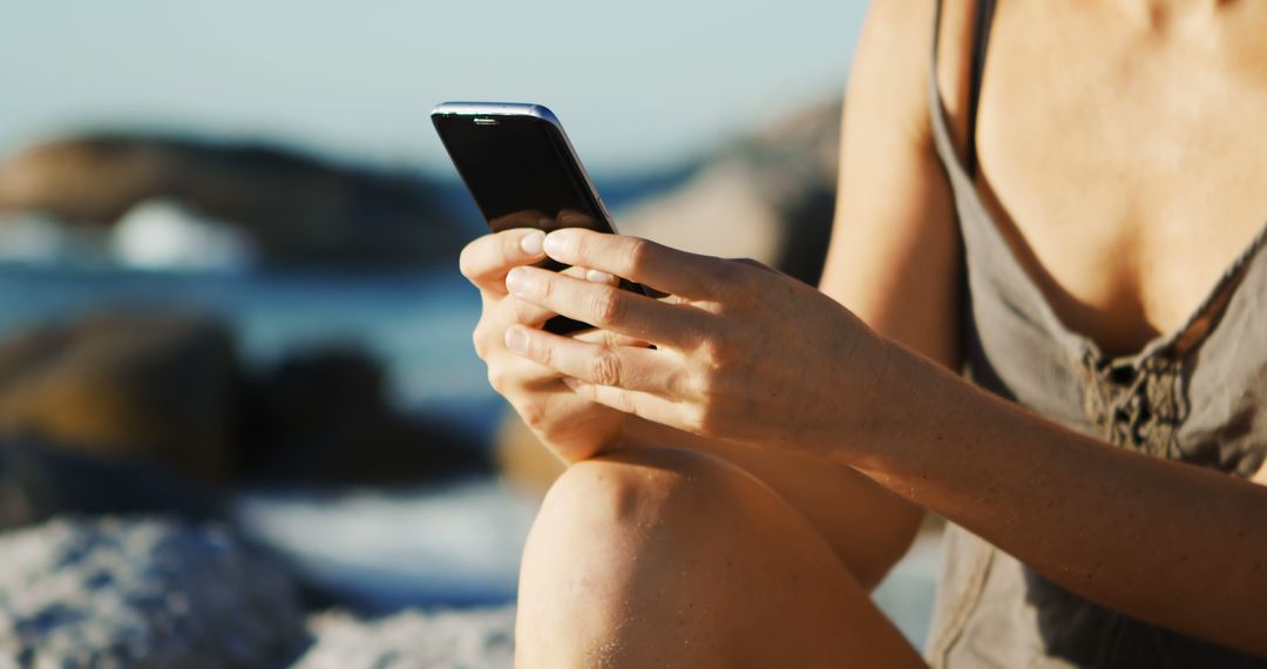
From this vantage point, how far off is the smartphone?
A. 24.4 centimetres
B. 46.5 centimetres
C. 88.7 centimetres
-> C. 88.7 centimetres
